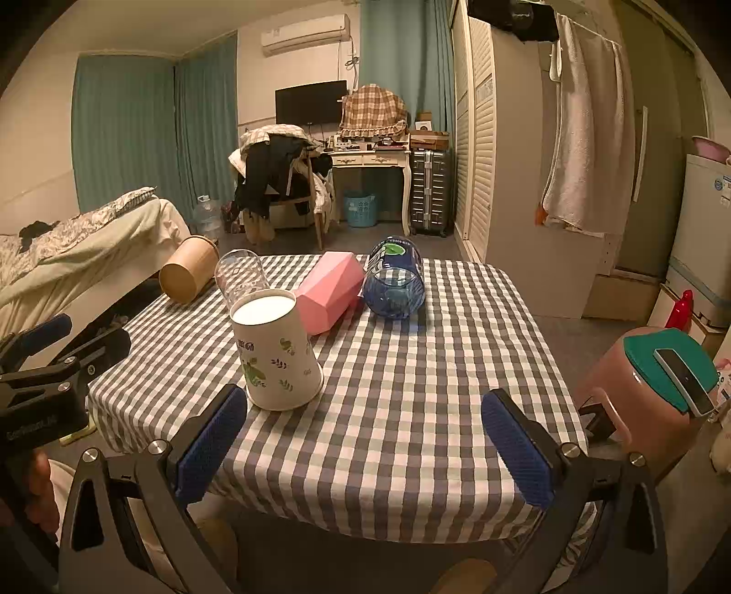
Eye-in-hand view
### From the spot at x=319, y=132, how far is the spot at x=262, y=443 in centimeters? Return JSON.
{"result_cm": 271.9}

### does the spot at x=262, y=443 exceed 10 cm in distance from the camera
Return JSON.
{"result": true}

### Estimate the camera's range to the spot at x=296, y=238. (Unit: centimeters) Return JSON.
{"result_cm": 218.9}

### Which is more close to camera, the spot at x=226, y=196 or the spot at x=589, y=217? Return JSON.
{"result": "spot at x=589, y=217"}

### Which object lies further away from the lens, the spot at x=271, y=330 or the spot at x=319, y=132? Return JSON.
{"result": "spot at x=319, y=132"}

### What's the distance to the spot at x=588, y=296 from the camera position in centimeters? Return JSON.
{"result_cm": 106.7}

